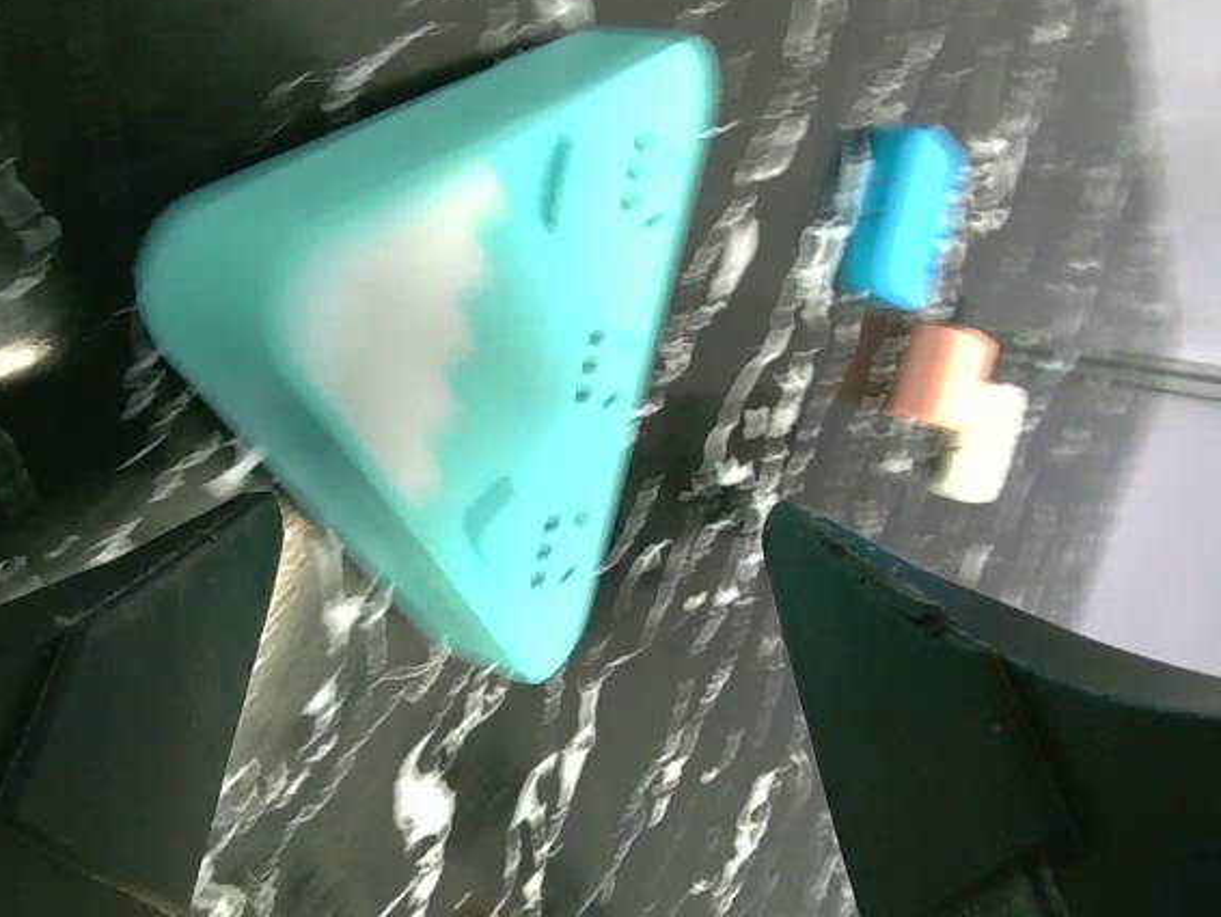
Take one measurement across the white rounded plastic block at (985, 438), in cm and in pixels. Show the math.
Physical size ≈ 6.6 cm
Opposite edges: (961, 501), (1007, 385)
Size in pixels = √((1007 − 961)² + (501 − 385)²) = 125 px
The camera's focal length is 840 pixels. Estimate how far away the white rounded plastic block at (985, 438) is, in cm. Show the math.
Depth = focal length × physical size / size in pixels = 840 × 6.6 / 125 = 44.4 cm
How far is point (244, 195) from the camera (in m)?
0.123
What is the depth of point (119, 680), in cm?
9.1
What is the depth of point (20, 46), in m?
0.127
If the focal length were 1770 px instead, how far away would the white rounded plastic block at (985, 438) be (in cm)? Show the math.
Depth = focal length × physical size / size in pixels = 1770 × 6.6 / 125 = 93.5 cm
